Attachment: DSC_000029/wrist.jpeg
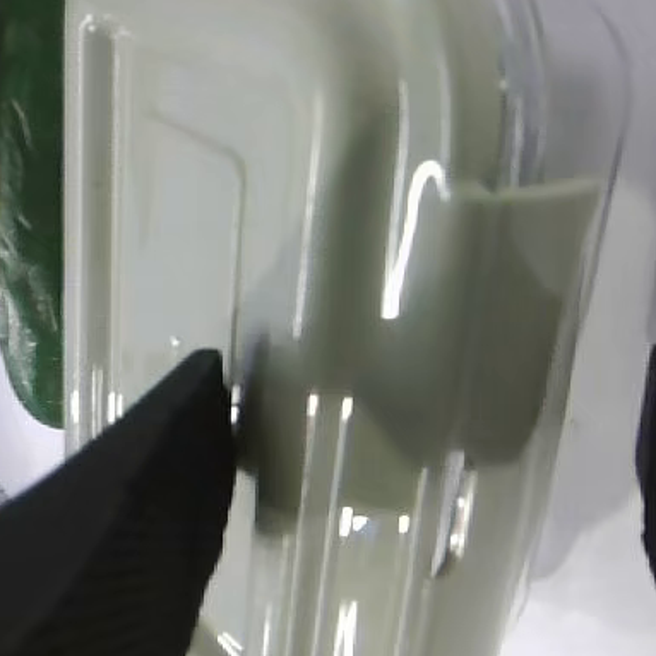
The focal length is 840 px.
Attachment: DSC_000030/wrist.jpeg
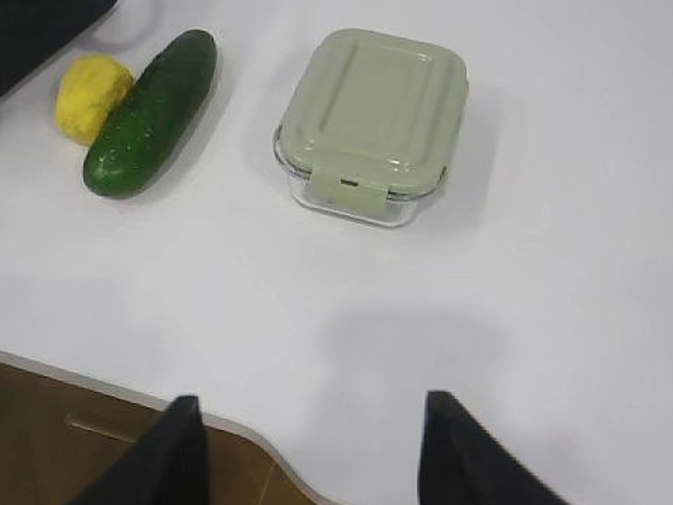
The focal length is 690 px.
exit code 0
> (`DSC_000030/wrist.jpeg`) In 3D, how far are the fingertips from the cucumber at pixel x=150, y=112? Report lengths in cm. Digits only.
37.7
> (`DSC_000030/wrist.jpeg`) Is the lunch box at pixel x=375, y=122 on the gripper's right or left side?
right
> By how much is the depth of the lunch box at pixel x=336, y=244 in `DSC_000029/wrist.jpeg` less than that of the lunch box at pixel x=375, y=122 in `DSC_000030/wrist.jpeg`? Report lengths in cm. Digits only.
34.2
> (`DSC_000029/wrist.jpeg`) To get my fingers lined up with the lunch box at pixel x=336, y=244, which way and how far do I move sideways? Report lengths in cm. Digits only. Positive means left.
1.1
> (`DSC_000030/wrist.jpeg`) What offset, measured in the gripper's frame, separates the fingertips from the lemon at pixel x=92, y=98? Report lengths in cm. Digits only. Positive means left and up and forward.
[13.5, 0.2, 37.3]
